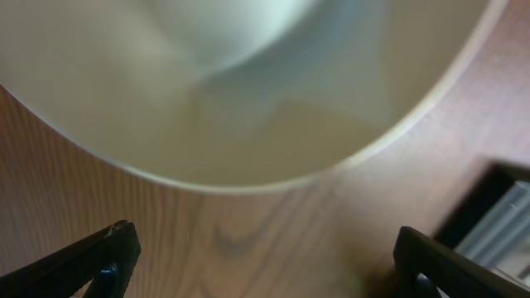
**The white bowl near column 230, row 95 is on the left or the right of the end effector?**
My answer: left.

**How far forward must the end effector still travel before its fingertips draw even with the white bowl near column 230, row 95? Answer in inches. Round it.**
Looks like 3 inches.

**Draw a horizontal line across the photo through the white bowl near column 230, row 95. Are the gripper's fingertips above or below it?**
The gripper's fingertips appear below the white bowl near column 230, row 95 in the photo.

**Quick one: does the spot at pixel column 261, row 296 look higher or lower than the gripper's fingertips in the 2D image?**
In the 2D image, the spot at pixel column 261, row 296 appears lower than the gripper's fingertips.

